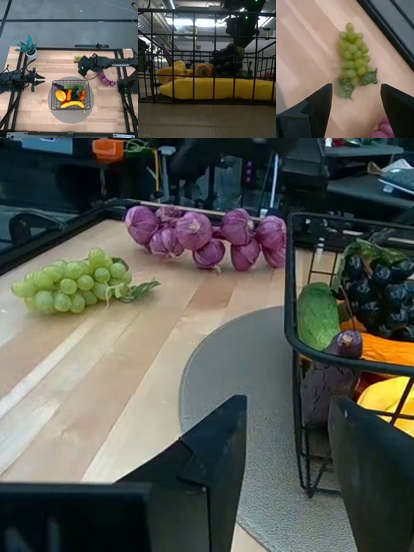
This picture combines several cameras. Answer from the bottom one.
- Which direction, left or right, aligns the end effector with the cucumber located at column 318, row 317?
= right
- Estimate how much forward motion is left before the fingertips come level with the cucumber located at column 318, row 317. Give it in m. Just the number.
= 0.215
